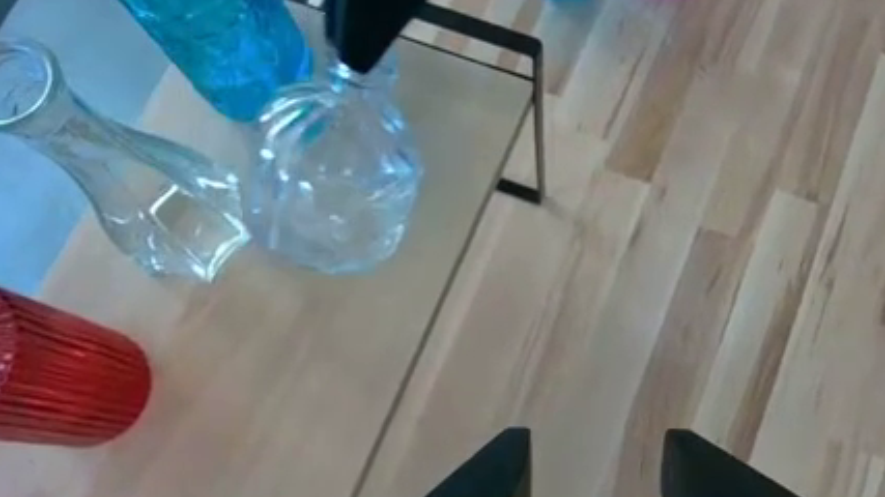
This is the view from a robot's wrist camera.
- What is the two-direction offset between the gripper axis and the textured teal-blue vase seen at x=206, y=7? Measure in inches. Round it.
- Left: 6 in; up: 4 in
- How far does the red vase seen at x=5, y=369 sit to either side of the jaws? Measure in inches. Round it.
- Left: 8 in
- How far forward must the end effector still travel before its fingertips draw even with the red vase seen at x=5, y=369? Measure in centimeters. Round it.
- ~13 cm
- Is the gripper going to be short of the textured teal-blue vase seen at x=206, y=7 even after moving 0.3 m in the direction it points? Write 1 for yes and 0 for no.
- 0
